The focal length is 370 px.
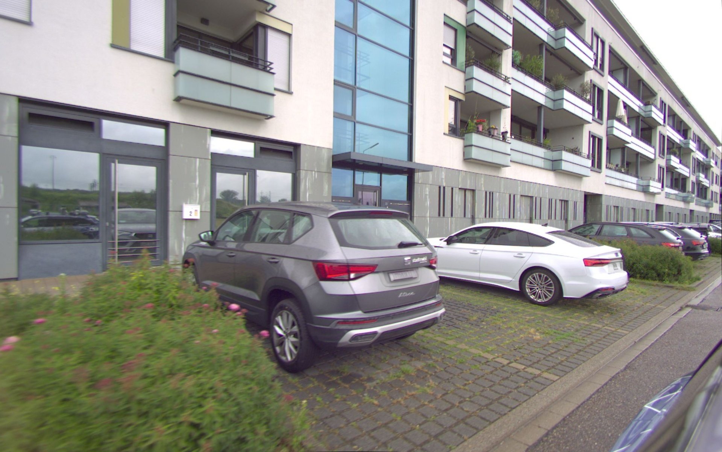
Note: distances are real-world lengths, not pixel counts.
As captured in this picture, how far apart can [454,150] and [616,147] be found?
87.1 ft

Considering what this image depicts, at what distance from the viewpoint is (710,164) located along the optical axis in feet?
218

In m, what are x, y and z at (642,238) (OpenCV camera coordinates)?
(8.78, 0.51, 11.44)

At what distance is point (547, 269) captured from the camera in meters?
6.52

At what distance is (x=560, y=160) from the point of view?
22.4 m

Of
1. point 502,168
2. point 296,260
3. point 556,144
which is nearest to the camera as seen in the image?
point 296,260

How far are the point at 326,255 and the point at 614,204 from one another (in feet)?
112

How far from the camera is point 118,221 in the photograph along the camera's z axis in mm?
8206

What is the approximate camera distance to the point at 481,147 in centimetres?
1635

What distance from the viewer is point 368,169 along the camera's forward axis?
42.1 ft

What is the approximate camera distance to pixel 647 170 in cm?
4056

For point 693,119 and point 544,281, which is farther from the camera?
point 693,119

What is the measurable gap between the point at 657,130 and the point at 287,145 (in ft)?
149

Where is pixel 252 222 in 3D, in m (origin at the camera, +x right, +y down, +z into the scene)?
(-1.23, 0.01, 4.43)

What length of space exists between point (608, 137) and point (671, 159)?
21.9 m

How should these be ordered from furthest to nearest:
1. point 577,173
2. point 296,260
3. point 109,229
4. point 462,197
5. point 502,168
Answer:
point 577,173 → point 502,168 → point 462,197 → point 109,229 → point 296,260

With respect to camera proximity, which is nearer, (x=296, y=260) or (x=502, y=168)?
(x=296, y=260)

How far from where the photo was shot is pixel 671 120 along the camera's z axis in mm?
47677

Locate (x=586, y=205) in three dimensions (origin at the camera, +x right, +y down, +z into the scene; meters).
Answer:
(18.24, -1.25, 29.57)

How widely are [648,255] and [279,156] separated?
10142mm

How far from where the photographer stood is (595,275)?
6.09 m

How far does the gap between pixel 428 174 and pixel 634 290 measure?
800 centimetres

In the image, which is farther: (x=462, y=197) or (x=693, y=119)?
(x=693, y=119)
